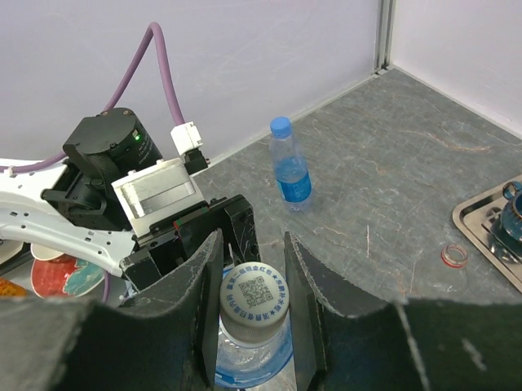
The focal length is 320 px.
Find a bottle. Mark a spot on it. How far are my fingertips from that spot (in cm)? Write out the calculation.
Where the fingertips would meet: pixel (255, 240), depth: about 14.9 cm
Bottle: pixel (290, 170), depth: about 55.9 cm
Ahead = object depth - fingertip depth = 55.9 - 14.9 = 41.0 cm
Right of the fingertips: about 5.6 cm
Down from the fingertips: about -6.5 cm
Distance = sqrt(ahead^2 + right^2 + down^2) = sqrt(41.0^2 + 5.6^2 + (-6.5)^2) = 41.9 cm
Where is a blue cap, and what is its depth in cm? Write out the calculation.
Location: (280, 125)
Edge pixels: (280, 116), (280, 138)
Apparent size = 138 - 116 = 22 px
Actual size: about 3.3 cm
Depth = focal length * actual size / apparent size = 320 * 3.3 / 22 = 48.0 cm
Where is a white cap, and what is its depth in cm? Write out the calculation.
Location: (254, 299)
Edge pixels: (254, 262), (254, 343)
Apparent size = 343 - 262 = 81 px
Actual size: about 2.9 cm
Depth = focal length * actual size / apparent size = 320 * 2.9 / 81 = 11.5 cm
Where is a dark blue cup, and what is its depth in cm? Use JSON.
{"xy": [511, 191], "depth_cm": 54.9}
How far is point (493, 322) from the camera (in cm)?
3.2
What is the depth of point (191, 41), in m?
0.649
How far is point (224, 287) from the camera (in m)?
0.119
